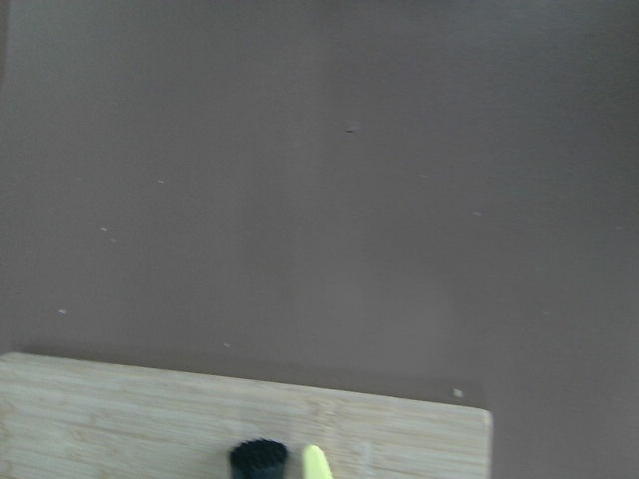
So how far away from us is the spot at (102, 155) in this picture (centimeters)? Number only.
32.2
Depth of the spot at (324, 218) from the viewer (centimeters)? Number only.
27.5
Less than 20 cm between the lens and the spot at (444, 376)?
No.
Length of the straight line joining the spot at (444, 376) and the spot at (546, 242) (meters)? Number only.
0.090
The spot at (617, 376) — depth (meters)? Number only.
0.231
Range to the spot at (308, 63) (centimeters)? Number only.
27.6
